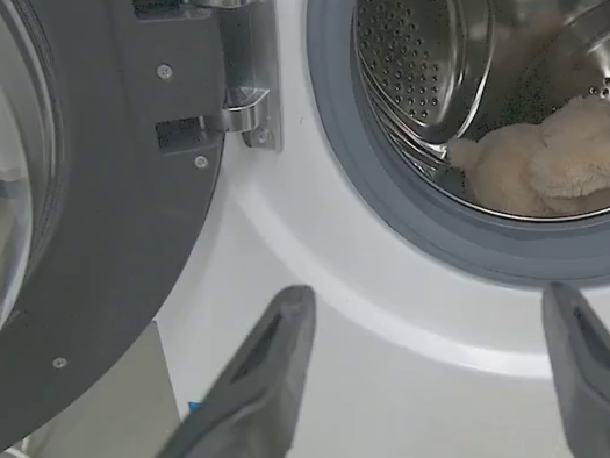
how far apart the point at <100, 52> and the point at <62, 353>
(in centimetres) Digits only. -> 18.6
What's the as-the-crow-flies distance from the point at <579, 69> to the point at <468, 1>? (in centimetres) Digits only. -> 16.1
hey which is further back, the point at <62, 353> or the point at <579, 69> -> point at <579, 69>
In terms of distance to the camera, which is greater: the point at <468, 1> or the point at <265, 79>? -> point at <468, 1>
depth from camera for the point at <397, 188>
(in centimetres) Digits only. -> 41.9
